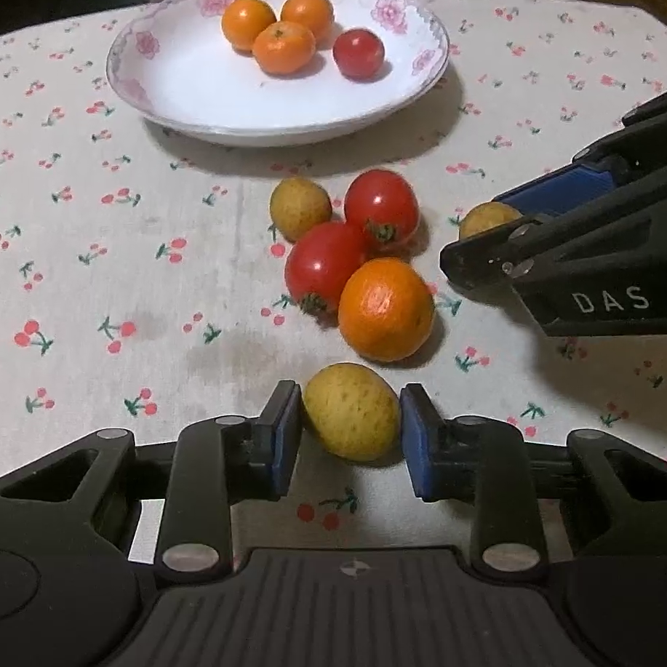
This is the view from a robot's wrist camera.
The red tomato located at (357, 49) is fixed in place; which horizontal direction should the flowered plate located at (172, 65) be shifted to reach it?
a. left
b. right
b
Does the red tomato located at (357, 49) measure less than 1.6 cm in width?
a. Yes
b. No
b
